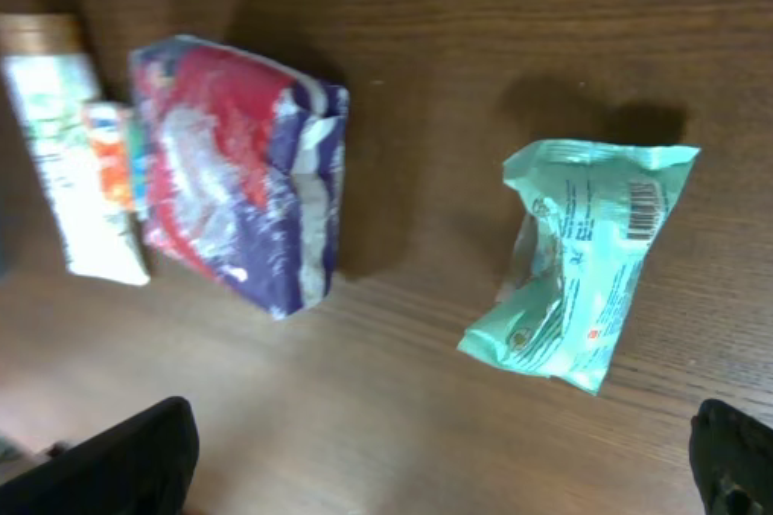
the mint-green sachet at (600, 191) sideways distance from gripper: right: 2.3 inches
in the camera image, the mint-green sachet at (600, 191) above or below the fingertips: above
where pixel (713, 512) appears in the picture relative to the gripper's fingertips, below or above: below
